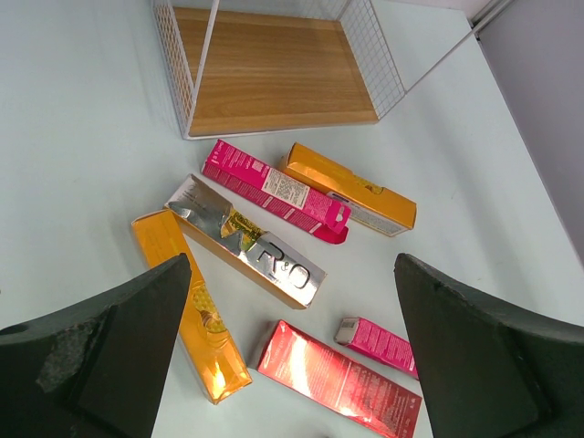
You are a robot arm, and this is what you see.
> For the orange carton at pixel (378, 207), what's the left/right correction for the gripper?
10.8 cm right
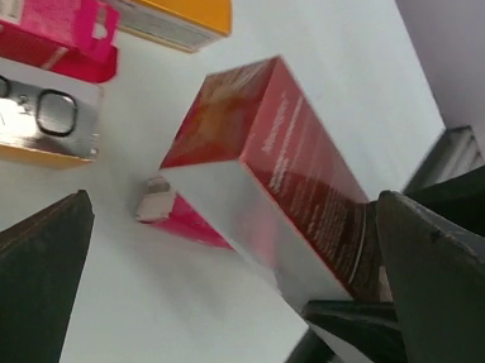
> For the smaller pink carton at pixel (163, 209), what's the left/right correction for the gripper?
4.5 cm left
